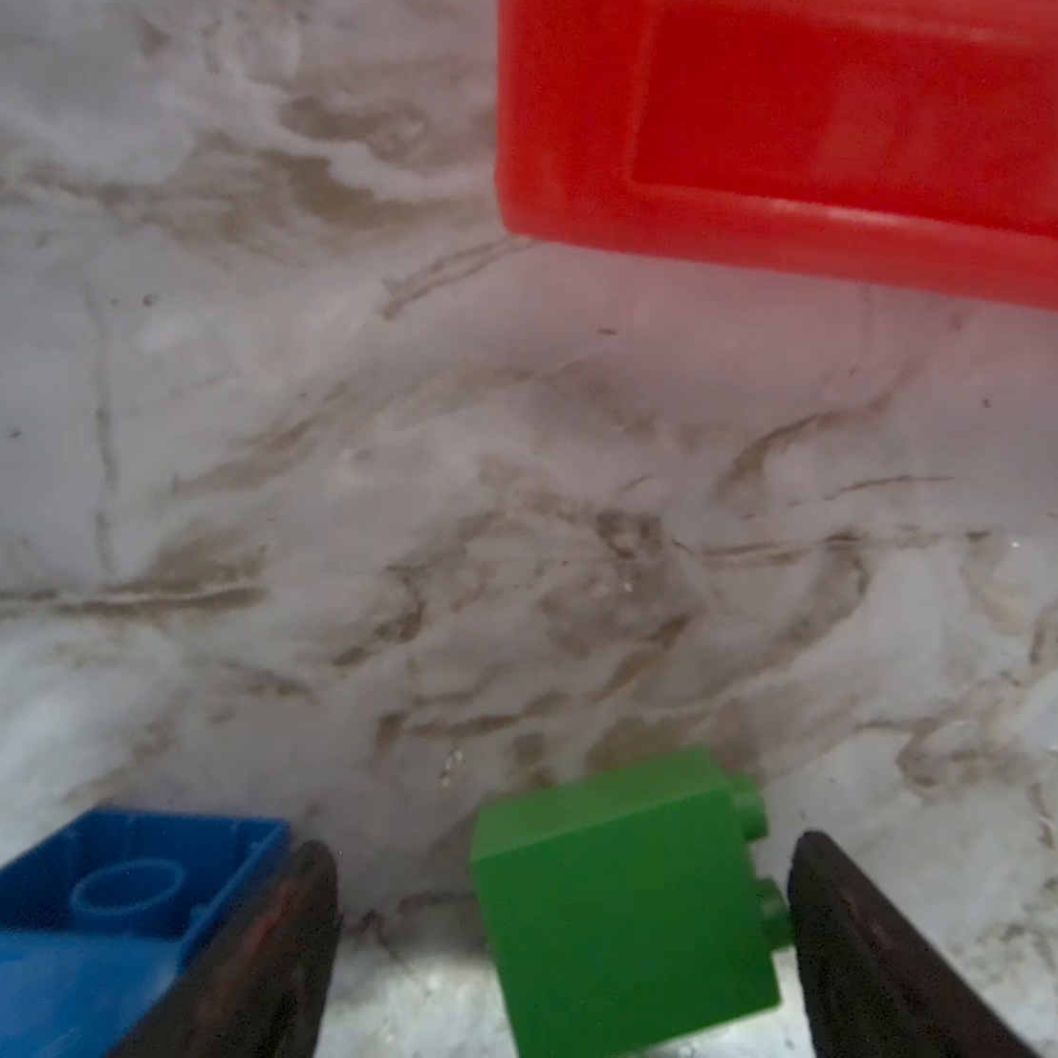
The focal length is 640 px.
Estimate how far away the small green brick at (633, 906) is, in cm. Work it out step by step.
True size ~ 3.8 cm
Edge pixels: (490, 944), (754, 875)
Apparent size = sqrt((754 - 490)**2 + (944 - 875)**2) = 273 px
Distance = focal length * true size / apparent size = 640 * 3.8 / 273 = 8.9 cm
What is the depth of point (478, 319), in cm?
10.4
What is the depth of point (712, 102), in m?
0.068
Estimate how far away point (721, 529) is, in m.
0.106
